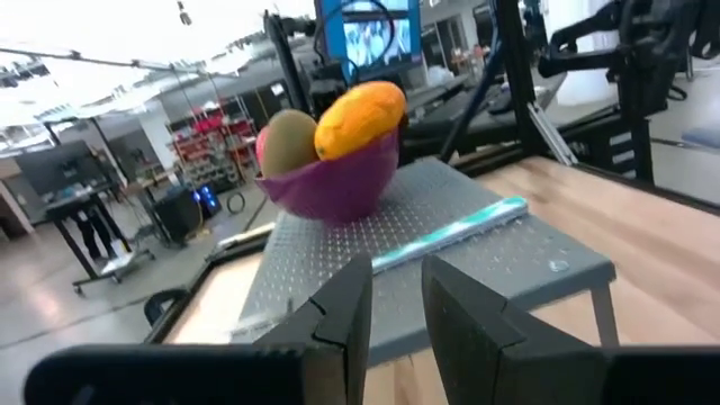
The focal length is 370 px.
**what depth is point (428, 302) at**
About 0.10 m

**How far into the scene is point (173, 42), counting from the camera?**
About 3.55 m

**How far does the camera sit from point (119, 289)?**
About 2.83 m

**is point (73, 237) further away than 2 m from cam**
Yes

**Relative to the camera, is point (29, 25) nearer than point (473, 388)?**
No

